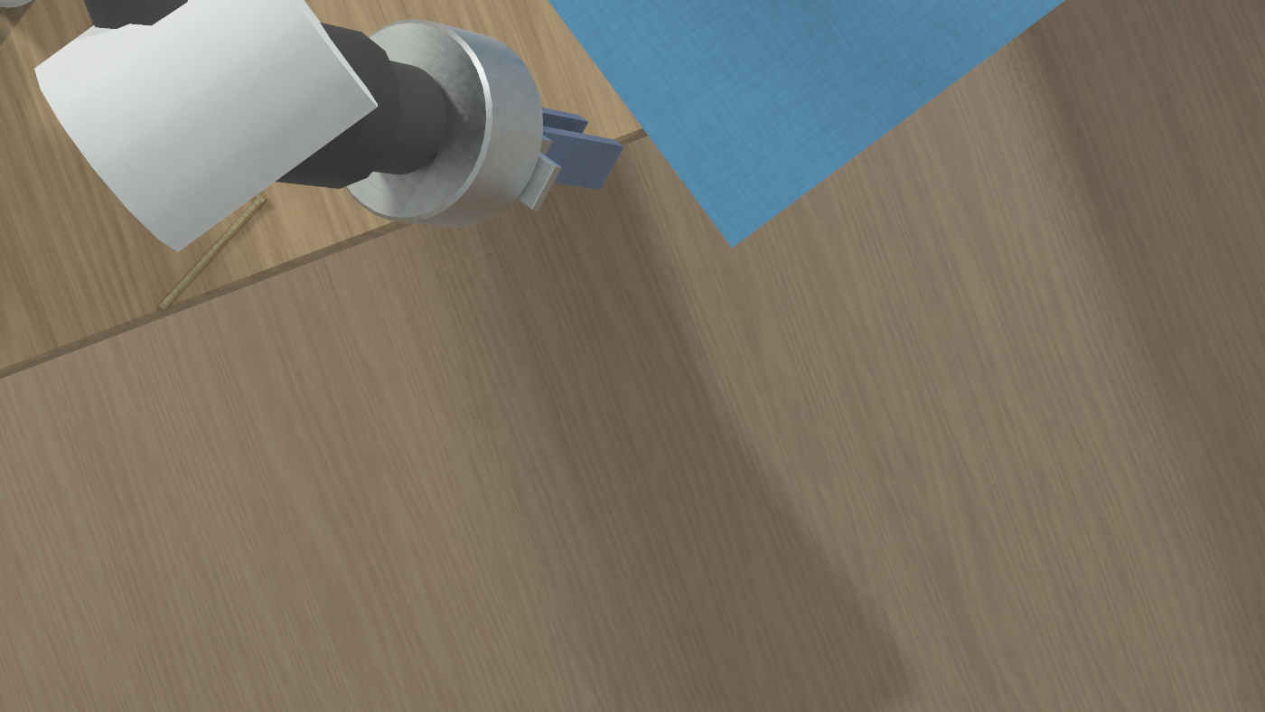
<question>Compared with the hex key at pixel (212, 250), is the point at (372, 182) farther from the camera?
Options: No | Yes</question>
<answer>No</answer>
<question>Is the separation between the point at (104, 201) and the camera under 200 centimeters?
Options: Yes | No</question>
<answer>Yes</answer>
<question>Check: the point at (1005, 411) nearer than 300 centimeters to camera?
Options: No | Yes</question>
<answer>Yes</answer>
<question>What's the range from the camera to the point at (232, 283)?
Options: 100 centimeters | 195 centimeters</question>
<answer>100 centimeters</answer>
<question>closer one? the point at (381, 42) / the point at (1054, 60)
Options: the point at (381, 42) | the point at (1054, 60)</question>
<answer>the point at (381, 42)</answer>
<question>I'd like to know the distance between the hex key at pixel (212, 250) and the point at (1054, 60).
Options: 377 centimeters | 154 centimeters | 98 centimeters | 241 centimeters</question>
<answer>98 centimeters</answer>
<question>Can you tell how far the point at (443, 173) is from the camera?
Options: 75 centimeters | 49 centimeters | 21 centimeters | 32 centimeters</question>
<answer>75 centimeters</answer>
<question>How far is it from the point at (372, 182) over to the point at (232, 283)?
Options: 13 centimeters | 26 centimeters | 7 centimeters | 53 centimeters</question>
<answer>26 centimeters</answer>
